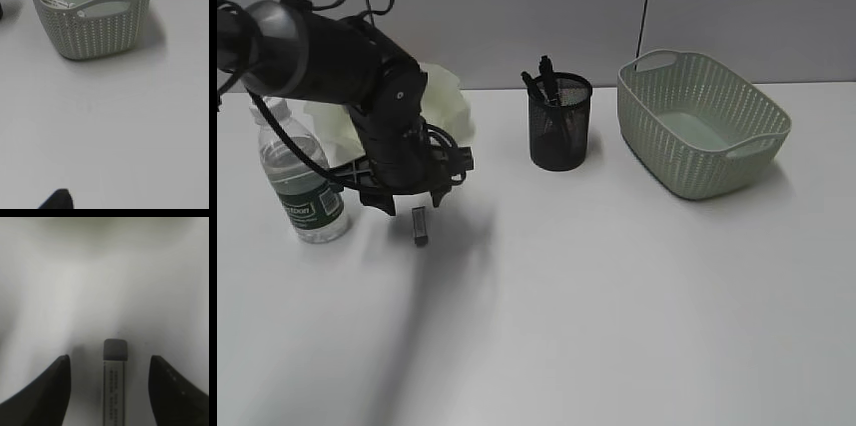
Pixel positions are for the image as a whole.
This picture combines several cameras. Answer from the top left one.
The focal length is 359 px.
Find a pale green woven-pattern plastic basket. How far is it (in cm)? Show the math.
Location: (92, 10)
Edges: (39, 19), (143, 19)
Apparent size = 143 - 39 = 104 px
Physical size ~ 13.3 cm
Depth = focal length * physical size / apparent size = 359 * 13.3 / 104 = 45.9 cm
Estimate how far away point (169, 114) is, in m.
0.44
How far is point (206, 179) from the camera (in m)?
0.39
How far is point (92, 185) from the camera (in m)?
0.38
